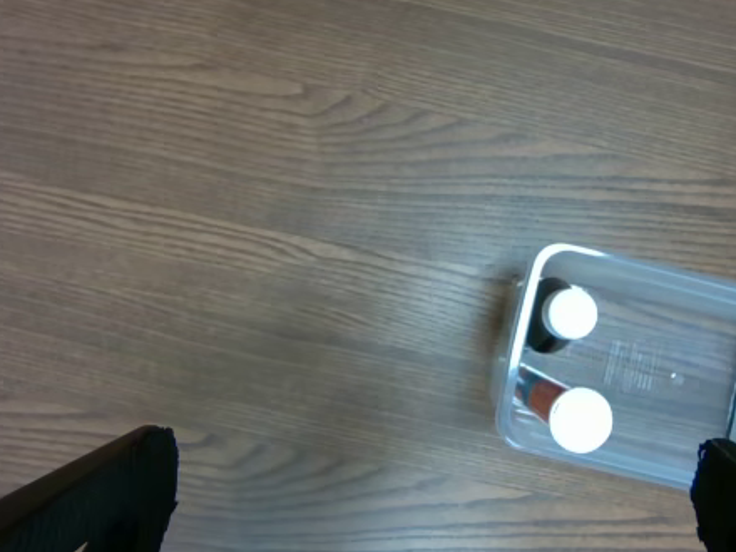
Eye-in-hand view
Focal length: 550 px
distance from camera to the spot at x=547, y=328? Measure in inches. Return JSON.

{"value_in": 12.5}

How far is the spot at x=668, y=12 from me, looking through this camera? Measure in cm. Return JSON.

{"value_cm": 43.9}

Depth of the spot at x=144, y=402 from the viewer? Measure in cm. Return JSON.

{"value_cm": 43.2}

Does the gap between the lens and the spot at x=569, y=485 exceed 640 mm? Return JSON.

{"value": false}

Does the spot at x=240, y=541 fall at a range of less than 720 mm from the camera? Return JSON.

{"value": true}

